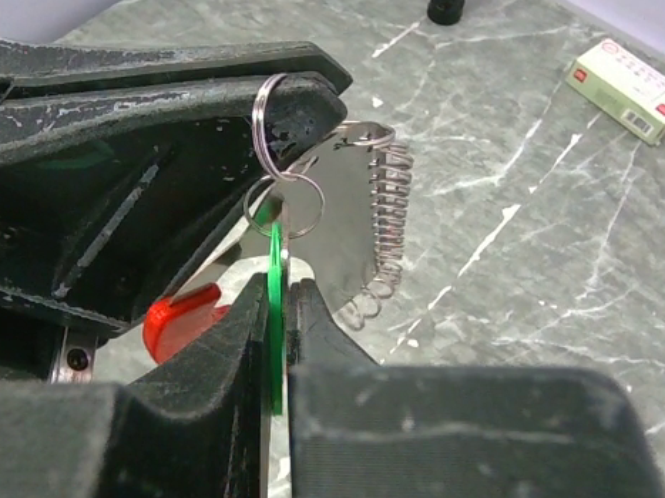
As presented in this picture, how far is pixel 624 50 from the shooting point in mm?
588

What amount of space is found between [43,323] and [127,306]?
0.073ft

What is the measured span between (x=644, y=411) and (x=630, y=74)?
0.332 metres

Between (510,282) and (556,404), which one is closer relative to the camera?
(556,404)

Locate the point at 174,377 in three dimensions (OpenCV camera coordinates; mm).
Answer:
(-23, 19, 81)

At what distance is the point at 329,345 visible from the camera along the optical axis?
0.096 metres

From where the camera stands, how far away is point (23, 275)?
0.410 ft

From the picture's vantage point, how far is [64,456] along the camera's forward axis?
0.103 feet

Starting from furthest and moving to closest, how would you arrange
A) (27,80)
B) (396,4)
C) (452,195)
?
(396,4), (452,195), (27,80)

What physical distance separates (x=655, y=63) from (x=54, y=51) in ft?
2.252

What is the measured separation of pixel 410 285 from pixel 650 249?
0.747ft

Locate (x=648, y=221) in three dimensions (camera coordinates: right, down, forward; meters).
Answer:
(0.299, -0.027, 0.540)

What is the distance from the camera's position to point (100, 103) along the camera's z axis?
4.32 inches

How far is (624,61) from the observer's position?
0.581 m

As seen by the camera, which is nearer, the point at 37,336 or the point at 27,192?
the point at 27,192

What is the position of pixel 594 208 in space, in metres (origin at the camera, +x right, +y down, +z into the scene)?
(0.250, -0.039, 0.543)

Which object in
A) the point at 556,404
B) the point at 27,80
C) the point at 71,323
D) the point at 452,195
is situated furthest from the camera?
the point at 452,195

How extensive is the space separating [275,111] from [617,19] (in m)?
0.704

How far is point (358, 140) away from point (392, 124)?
457 mm

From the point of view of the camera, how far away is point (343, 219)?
0.149m

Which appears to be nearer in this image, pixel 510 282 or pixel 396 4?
pixel 510 282

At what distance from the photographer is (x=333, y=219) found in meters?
0.147

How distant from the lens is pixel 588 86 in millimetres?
591
